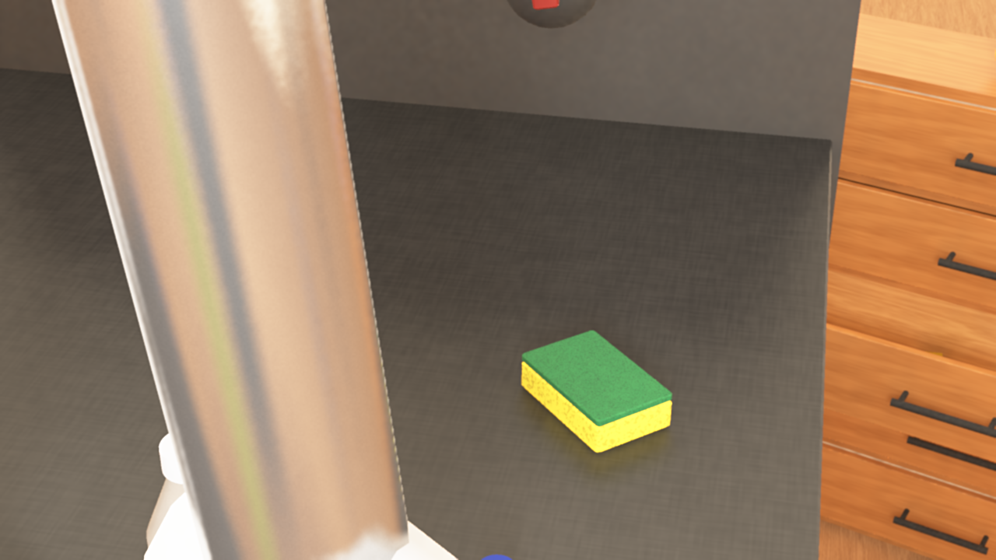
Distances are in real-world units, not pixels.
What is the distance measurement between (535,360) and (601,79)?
485 mm

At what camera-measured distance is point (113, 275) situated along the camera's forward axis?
122.8cm

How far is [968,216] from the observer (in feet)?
6.48

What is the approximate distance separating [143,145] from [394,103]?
110.7 cm

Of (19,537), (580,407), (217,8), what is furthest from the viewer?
(580,407)

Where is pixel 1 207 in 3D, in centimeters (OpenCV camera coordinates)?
(-44.2, -6.5, 133.2)

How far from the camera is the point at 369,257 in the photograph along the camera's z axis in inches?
49.45

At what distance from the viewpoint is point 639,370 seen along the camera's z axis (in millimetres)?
1059

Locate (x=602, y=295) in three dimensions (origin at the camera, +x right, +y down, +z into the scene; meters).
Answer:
(0.084, 0.013, 1.202)

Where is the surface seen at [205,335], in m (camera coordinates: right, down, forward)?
(-0.092, 0.018, 0.472)

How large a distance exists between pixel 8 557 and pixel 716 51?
821 mm

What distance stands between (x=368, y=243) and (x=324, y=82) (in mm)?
828

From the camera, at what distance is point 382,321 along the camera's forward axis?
3.832 ft

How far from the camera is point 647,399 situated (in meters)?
1.03

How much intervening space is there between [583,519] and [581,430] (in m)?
0.09

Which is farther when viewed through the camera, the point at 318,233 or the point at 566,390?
the point at 566,390

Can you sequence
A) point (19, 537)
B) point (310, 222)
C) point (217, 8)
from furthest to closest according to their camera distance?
point (19, 537)
point (310, 222)
point (217, 8)

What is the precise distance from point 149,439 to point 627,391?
33.2cm

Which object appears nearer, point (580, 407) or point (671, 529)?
point (671, 529)

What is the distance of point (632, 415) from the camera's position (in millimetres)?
1023

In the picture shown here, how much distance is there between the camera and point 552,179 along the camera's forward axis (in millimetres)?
1383

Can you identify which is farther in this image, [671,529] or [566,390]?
[566,390]

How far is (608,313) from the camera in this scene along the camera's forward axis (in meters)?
1.18
